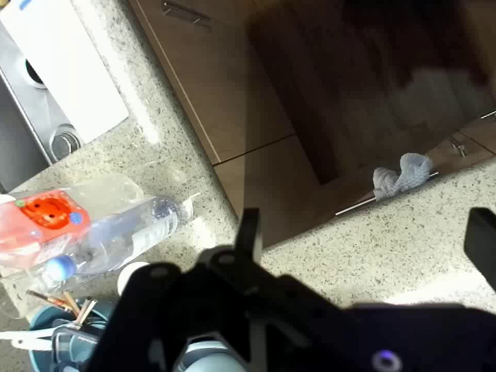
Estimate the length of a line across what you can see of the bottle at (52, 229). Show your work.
Real size ≈ 9.4 cm
Edges: (41, 192), (60, 254)
Size in the image = √((60 − 41)² + (254 − 192)²) = 65 px
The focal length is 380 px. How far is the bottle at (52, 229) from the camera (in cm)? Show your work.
Depth = focal length × real size ÷ size in the image = 380 × 9.4 ÷ 65 = 55.0 cm
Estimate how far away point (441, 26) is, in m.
1.230
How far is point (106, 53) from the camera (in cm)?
67.8
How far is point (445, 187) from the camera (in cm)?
59.1
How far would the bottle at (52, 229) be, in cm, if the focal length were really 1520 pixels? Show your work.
Depth = focal length × real size ÷ size in the image = 1520 × 9.4 ÷ 65 = 219.8 cm
